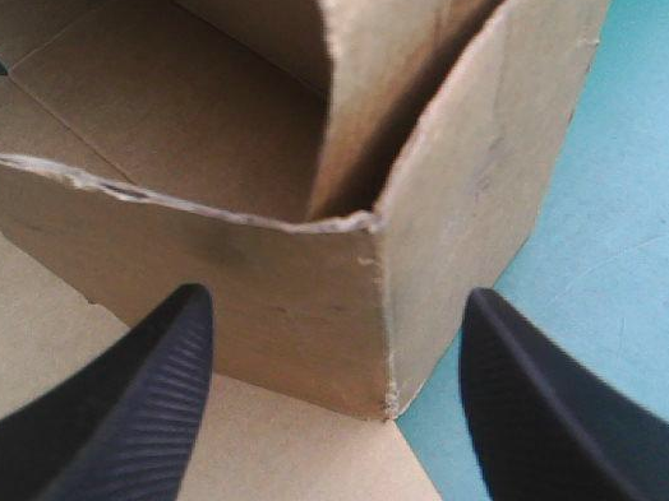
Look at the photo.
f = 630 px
the box at [142, 153] left/right of gripper: left
remaining stroke from the gripper tips to the box at [142, 153] (centimeters): 18.4
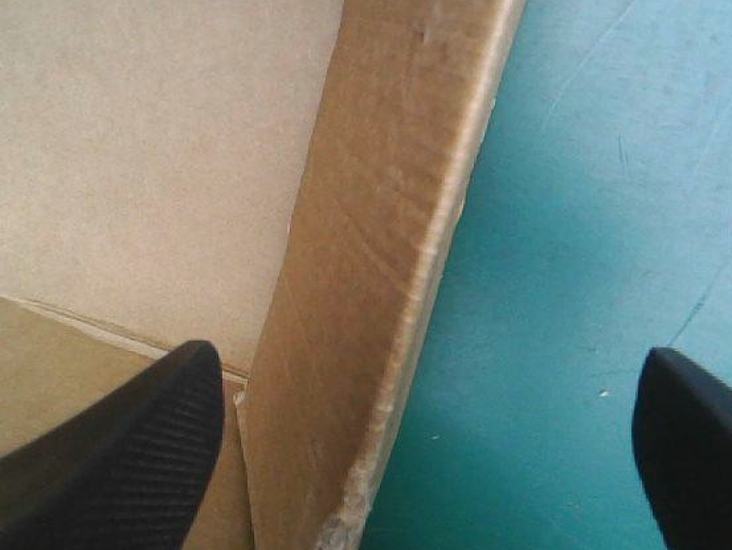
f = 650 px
the box at [233, 106] left/right of gripper: left
remaining stroke from the gripper tips to the box at [233, 106] (centimeters): 11.6
